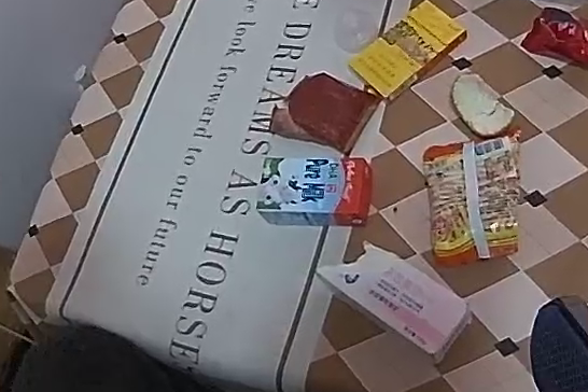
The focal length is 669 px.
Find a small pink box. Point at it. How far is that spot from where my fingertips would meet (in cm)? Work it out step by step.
Where the fingertips would meet: pixel (256, 296), depth ≈ 12.9 cm
Small pink box: pixel (398, 299), depth ≈ 44.9 cm
Ahead = object depth − fingertip depth = 44.9 − 12.9 = 32.0 cm
Right of the fingertips ≈ 10.3 cm
Down from the fingertips ≈ 9.4 cm
Distance = √(ahead² + right² + down²) = √(32.0² + 10.3² + 9.4²) = 34.9 cm
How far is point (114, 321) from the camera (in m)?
0.56
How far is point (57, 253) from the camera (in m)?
0.62
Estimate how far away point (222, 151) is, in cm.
61.3
